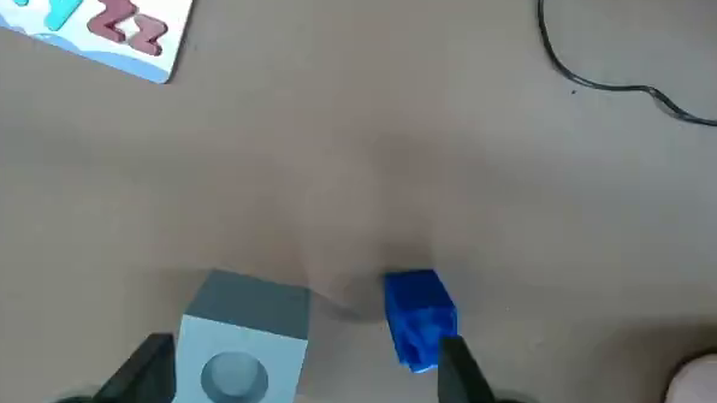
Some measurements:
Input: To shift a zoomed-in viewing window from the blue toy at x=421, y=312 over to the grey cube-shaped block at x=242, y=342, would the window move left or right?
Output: left
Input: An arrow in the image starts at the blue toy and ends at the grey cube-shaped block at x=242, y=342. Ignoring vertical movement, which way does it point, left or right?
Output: left
